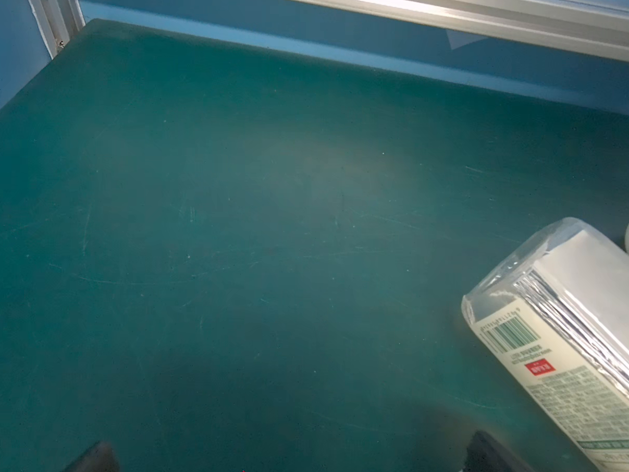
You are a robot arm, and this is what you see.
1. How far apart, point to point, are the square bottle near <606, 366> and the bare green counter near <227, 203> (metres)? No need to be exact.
0.21
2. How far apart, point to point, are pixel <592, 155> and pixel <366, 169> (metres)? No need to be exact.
0.23
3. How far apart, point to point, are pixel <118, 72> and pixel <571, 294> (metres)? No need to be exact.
0.36
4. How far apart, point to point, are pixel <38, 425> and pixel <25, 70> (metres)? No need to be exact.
0.34
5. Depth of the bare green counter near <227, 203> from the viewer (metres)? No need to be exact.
0.24
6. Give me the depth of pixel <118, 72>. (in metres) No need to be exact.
0.31
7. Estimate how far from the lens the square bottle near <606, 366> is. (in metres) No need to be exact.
0.14
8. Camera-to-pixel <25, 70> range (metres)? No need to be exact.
0.33
